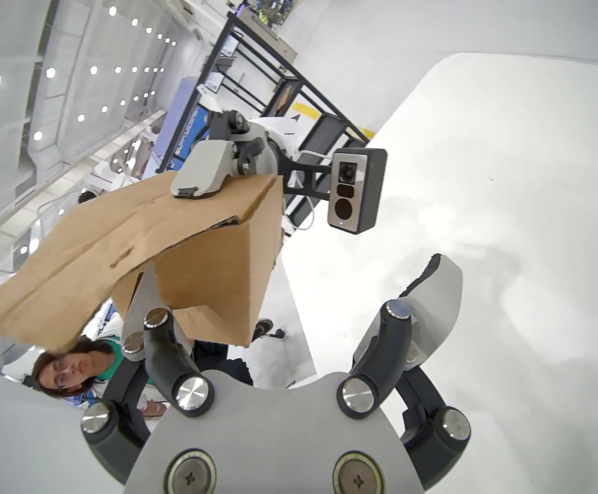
<question>The surface at (338, 80) and the surface at (133, 42): which of them is farther from the lens?</question>
<answer>The surface at (133, 42) is farther.</answer>
<question>How far does the white table at (467, 186) lie from the point of view of this shot? Round it. If it isn't there, say "null".</question>
<answer>Somewhere near 0.3 metres.</answer>
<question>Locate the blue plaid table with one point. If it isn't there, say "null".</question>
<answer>null</answer>
<question>In terms of depth, which comes first from the camera: the surface at (196, 54) or the surface at (493, 274)?</question>
<answer>I'd say the surface at (493, 274).</answer>
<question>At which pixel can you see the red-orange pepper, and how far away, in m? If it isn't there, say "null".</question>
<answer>null</answer>
